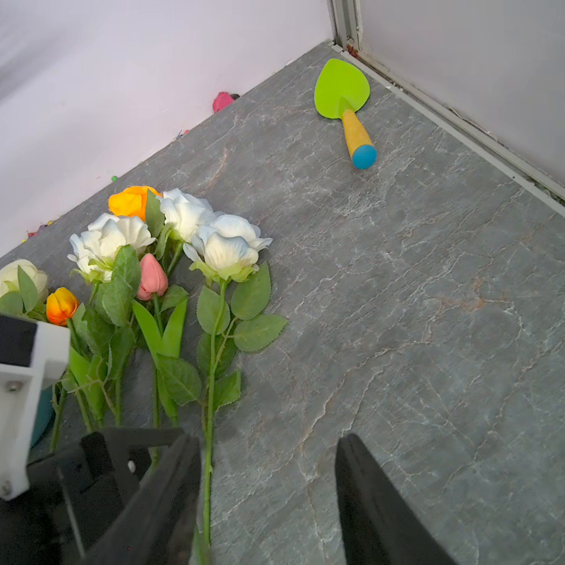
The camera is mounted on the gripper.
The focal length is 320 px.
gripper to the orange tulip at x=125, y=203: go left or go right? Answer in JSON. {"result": "left"}
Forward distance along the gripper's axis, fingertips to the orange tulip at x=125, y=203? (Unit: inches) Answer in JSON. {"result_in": 13.2}
